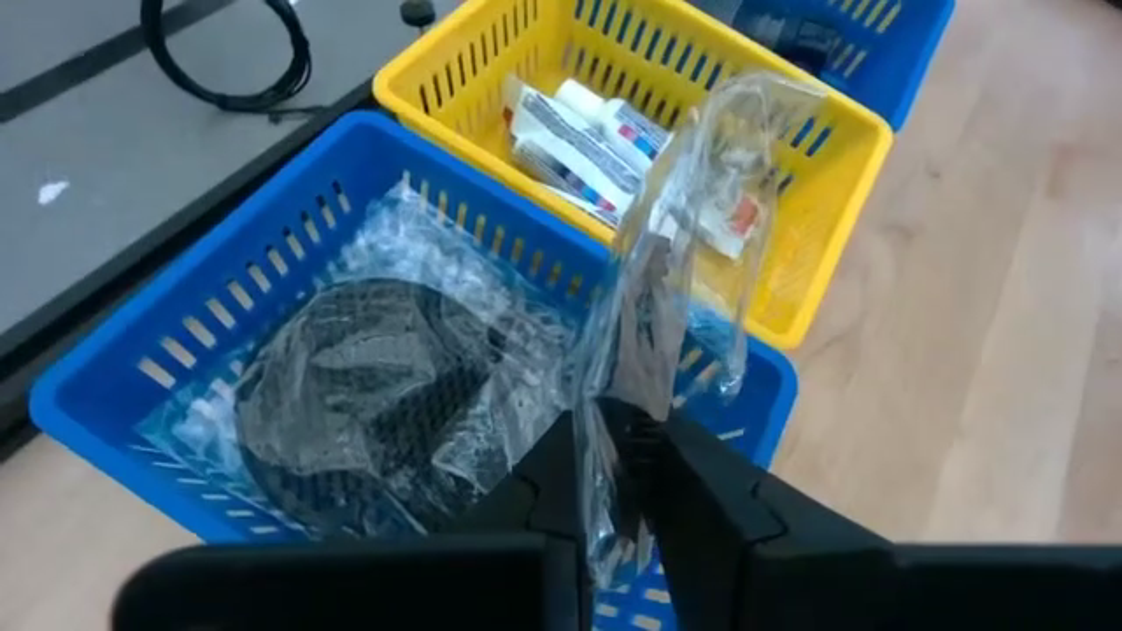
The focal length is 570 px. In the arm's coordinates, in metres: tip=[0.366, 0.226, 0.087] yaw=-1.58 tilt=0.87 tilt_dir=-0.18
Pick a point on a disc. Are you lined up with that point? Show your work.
Disc: pixel (639, 307)
Going straight down, the gripper lands at: (618, 422)
Gap right in the image ≈ -0.004 m
Gap up in the image ≈ 0.010 m
Image right, in the arm's axes = (cos(yaw), sin(yaw)) = (cos(-1.58), sin(-1.58)) = (-0.009, -1.000)
Image up, in the arm's axes = (-sin(yaw), cos(yaw)) = (1.000, -0.009)
Move = gap right × image right + gap up × image up = -0.004 × (-0.009, -1.000) + 0.010 × (1.000, -0.009) = (0.010, 0.004) m
Target = tip + move = (0.366, 0.226) + (0.010, 0.004) = (0.376, 0.230) m
Length of the move = √(0.010² + 0.004²) = 0.011 m
Lined up (within 0.02 m)? 0.011 < 0.02, so yes
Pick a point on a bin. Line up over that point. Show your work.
Bin: pixel (209, 333)
Going straight down, the gripper lands at: (618, 422)
Gap right in the image ≈ -0.101 m
Gap up in the image ≈ 0.038 m
Image right, in the arm's axes = (cos(yaw), sin(yaw)) = (cos(-1.58), sin(-1.58)) = (-0.009, -1.000)
Image up, in the arm's axes = (-sin(yaw), cos(yaw)) = (1.000, -0.009)
Move = gap right × image right + gap up × image up = -0.101 × (-0.009, -1.000) + 0.038 × (1.000, -0.009) = (0.039, 0.101) m
Target = tip + move = (0.366, 0.226) + (0.039, 0.101) = (0.405, 0.327) m
Length of the move = √(0.039² + 0.101²) = 0.108 m
Lined up already (within 0.02 m)? 0.108 ≥ 0.02, so no
